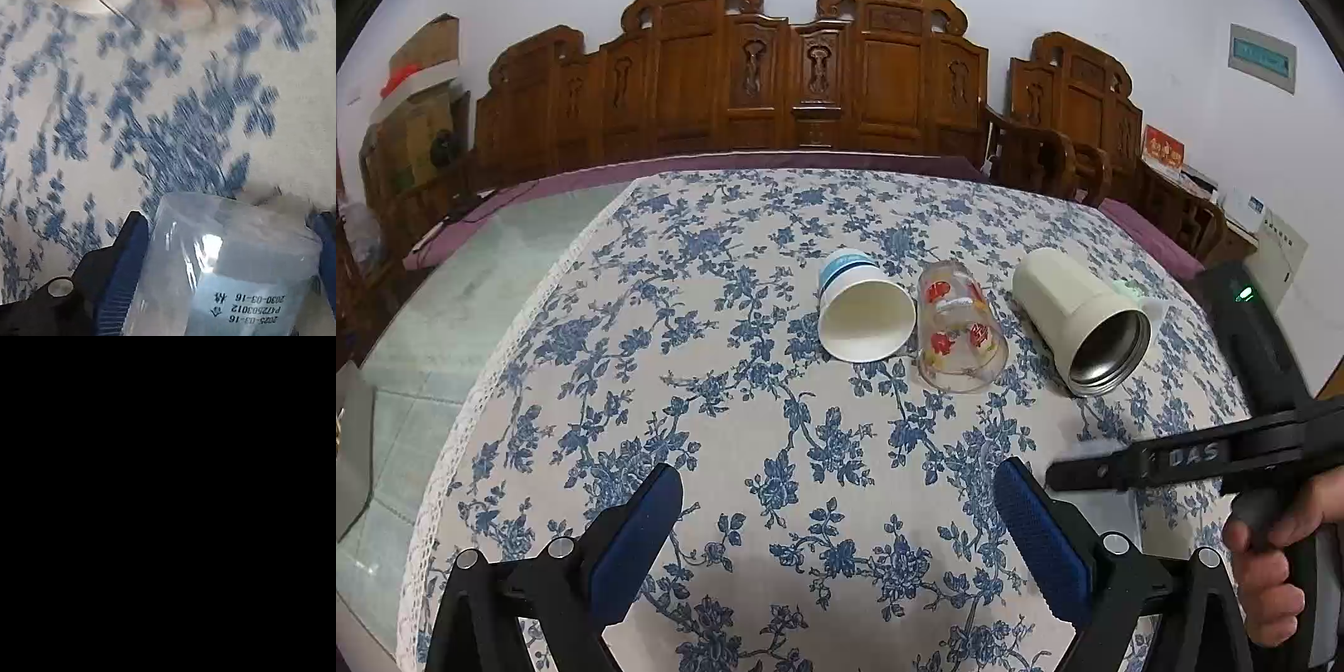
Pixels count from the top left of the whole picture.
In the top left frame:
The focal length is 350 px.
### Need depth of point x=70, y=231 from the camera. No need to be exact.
Approximately 22 centimeters.

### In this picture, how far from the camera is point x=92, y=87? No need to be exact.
Approximately 23 centimeters.

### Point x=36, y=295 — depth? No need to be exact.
Approximately 8 centimeters.

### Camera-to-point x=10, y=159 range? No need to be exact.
Approximately 29 centimeters.

